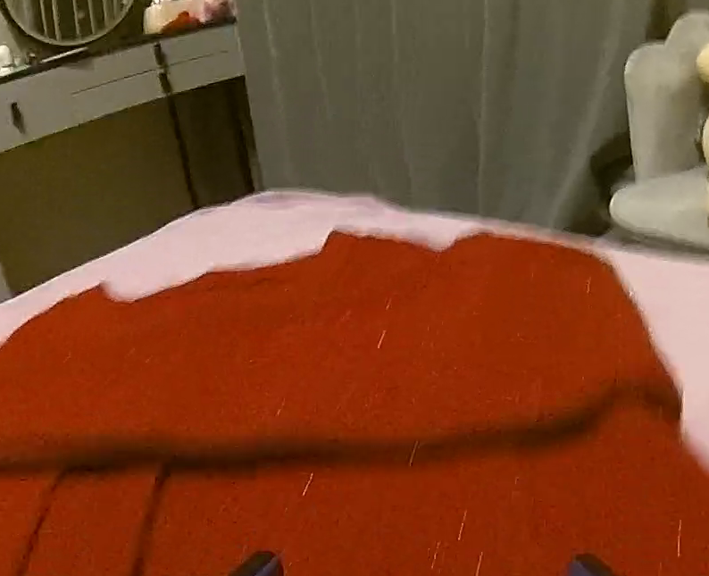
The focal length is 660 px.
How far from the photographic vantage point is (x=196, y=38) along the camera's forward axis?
157.9 cm

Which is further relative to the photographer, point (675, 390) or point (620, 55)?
point (620, 55)

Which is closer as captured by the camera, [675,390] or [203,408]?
[675,390]

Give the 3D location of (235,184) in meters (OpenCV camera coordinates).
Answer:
(-0.362, -0.320, 1.982)

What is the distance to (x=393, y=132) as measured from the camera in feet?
4.61

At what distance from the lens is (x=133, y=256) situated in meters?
0.59

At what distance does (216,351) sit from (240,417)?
87 mm

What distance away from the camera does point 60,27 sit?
161.6 centimetres

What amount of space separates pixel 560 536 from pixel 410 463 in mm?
68

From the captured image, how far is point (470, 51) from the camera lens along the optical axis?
1193 millimetres

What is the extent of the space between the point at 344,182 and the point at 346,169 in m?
0.04

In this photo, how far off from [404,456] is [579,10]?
1.01m

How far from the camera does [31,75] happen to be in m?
1.30

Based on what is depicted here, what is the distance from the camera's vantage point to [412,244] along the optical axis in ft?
1.38

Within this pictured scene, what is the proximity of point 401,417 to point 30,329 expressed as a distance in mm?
306

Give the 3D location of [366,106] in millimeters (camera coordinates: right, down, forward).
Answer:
(20, -405, 1437)

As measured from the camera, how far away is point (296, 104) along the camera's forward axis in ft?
5.24

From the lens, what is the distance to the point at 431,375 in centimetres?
28.6

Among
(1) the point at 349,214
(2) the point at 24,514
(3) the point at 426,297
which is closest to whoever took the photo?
(2) the point at 24,514

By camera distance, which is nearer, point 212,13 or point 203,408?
point 203,408

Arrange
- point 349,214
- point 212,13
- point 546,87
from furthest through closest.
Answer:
point 212,13 → point 546,87 → point 349,214

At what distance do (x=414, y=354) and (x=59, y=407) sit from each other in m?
0.19

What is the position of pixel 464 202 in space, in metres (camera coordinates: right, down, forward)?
(0.221, -0.178, 1.334)
